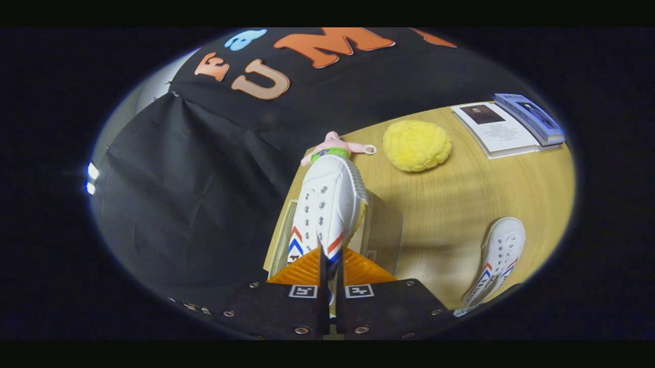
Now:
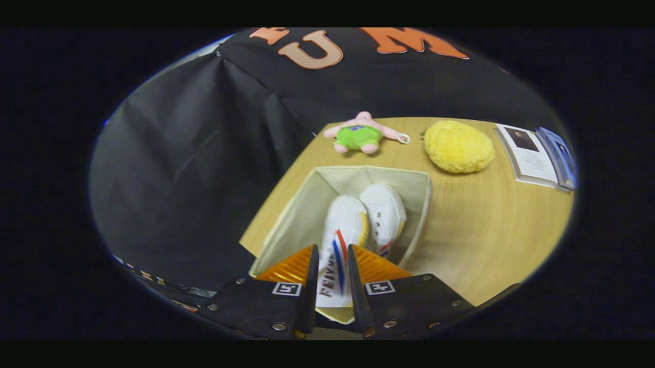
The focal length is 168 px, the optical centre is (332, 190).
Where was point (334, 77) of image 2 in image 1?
[293, 103]
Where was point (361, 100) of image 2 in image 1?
[326, 120]
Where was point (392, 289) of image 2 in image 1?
on the gripper
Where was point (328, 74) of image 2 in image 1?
[286, 102]
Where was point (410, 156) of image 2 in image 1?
[378, 165]
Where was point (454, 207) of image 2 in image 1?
[434, 205]
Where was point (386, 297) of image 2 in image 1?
on the gripper
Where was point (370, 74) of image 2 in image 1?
[325, 94]
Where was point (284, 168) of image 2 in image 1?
[281, 201]
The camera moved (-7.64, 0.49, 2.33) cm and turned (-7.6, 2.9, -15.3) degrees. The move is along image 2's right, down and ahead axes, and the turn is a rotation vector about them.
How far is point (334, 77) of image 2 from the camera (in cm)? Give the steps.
Match in image 1: (293, 103)
Lens distortion: too large to triangulate
Estimated depth ~ 57.1 cm
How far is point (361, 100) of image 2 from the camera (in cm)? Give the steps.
Match in image 1: (326, 120)
Lens distortion: too large to triangulate
Estimated depth ~ 64.6 cm
